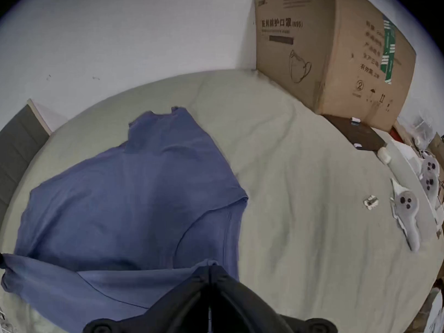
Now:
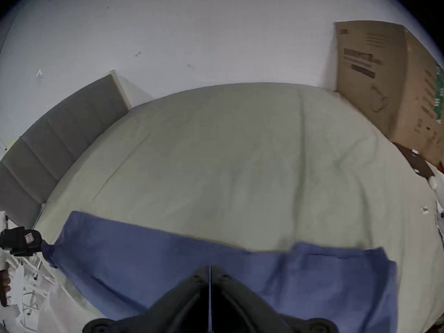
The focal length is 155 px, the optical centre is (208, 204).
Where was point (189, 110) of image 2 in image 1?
[83, 134]
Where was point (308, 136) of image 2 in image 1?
[175, 143]
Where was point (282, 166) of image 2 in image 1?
[124, 201]
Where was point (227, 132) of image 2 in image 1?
[95, 162]
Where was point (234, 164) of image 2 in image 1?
[87, 207]
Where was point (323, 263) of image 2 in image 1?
hidden
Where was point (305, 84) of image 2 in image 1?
[220, 69]
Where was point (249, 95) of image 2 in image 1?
[144, 98]
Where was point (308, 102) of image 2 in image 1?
[207, 90]
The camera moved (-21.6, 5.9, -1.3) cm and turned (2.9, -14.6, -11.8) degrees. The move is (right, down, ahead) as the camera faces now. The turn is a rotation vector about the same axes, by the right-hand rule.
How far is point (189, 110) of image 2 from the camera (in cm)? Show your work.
Same point in image 1: (83, 134)
Lens distortion: too large to triangulate
Depth by eye ≈ 56.5 cm
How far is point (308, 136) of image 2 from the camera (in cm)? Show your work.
Same point in image 1: (175, 143)
Lens distortion: too large to triangulate
Depth by eye ≈ 31.7 cm
